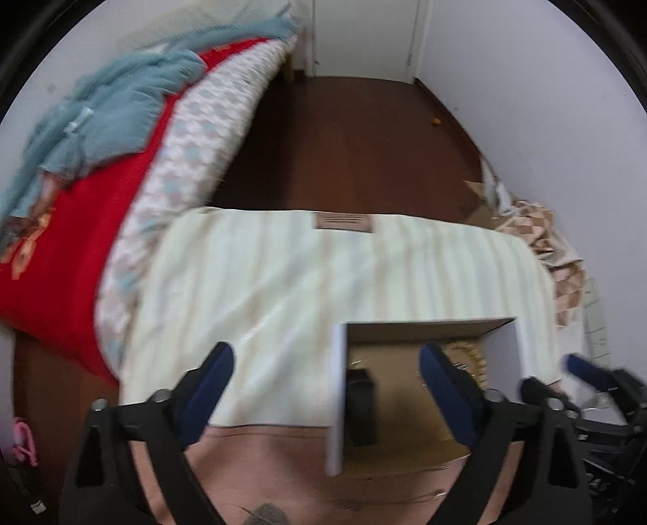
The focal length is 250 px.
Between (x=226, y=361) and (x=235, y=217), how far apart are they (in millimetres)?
260

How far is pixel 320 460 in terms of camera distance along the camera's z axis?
0.193 meters

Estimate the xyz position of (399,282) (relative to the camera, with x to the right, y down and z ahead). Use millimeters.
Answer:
(86, 10, 278)

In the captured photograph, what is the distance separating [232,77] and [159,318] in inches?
28.87

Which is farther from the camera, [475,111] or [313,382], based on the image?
[475,111]

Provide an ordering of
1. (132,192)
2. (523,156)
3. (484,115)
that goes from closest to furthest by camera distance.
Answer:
(132,192)
(523,156)
(484,115)

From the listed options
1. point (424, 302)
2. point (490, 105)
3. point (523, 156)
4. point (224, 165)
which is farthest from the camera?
point (490, 105)

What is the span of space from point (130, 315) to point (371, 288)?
0.306 meters

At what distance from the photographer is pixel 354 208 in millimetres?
923

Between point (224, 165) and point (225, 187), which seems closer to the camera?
point (224, 165)

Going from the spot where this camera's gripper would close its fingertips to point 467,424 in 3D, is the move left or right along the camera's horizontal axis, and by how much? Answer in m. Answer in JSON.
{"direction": "right", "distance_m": 0.049}

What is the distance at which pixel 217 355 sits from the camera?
94 mm

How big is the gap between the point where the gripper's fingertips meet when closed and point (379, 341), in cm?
12.8

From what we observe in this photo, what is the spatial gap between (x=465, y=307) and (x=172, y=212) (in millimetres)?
435

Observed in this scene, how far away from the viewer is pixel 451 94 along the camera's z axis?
117.8 cm

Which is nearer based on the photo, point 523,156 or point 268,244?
point 268,244

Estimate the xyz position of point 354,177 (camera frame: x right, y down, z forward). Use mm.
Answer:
(125, -416, 1001)

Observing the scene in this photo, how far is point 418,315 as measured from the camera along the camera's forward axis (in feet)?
0.860

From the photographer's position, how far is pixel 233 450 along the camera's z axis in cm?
18.5

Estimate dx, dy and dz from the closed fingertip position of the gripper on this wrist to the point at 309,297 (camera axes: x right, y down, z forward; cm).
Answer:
(-1.7, -1.0, 13.4)

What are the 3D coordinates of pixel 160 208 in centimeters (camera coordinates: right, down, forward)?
(-25.5, -10.2, 31.2)

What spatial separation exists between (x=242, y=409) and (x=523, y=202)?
3.286 feet

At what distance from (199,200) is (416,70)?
2.236 metres

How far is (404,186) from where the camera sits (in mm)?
991

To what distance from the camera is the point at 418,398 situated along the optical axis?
221 mm

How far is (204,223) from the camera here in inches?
12.08

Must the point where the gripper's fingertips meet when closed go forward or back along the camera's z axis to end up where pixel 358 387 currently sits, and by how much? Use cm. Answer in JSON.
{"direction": "forward", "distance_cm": 5.5}
